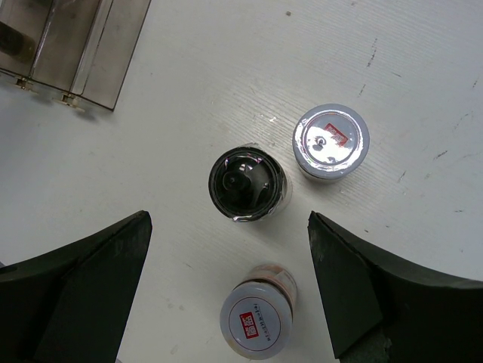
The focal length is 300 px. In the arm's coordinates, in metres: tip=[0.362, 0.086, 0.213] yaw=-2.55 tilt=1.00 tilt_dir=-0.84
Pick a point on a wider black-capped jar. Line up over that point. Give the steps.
Wider black-capped jar: pixel (249, 184)
Where the gripper would land: (258, 217)
Error right in the image ≈ -0.006 m
Error up in the image ≈ 0.026 m
Image right, in the arm's axes = (cos(yaw), sin(yaw)) = (cos(-2.55), sin(-2.55)) = (-0.830, -0.558)
Image up, in the arm's axes = (-sin(yaw), cos(yaw)) = (0.558, -0.830)
Move = error right × image right + error up × image up = -0.006 × (-0.830, -0.558) + 0.026 × (0.558, -0.830) = (0.019, -0.018) m
Target = tip + move = (0.362, 0.086) + (0.019, -0.018) = (0.381, 0.068) m
Length of the move = √(0.019² + (-0.018)²) = 0.026 m
Lined up before moving (within 0.02 m)? 0.026 ≥ 0.02, so no
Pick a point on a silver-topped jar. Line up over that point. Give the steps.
Silver-topped jar: pixel (330, 135)
Where the gripper would land: (258, 217)
Error right in the image ≈ 0.058 m
Error up in the image ≈ 0.066 m
Image right, in the arm's axes = (cos(yaw), sin(yaw)) = (cos(-2.55), sin(-2.55)) = (-0.830, -0.558)
Image up, in the arm's axes = (-sin(yaw), cos(yaw)) = (0.558, -0.830)
Move = error right × image right + error up × image up = 0.058 × (-0.830, -0.558) + 0.066 × (0.558, -0.830) = (-0.011, -0.087) m
Target = tip + move = (0.362, 0.086) + (-0.011, -0.087) = (0.351, -0.001) m
Length of the move = √((-0.011)² + (-0.087)²) = 0.088 m
Lined up before moving (within 0.02 m)? 0.088 ≥ 0.02, so no
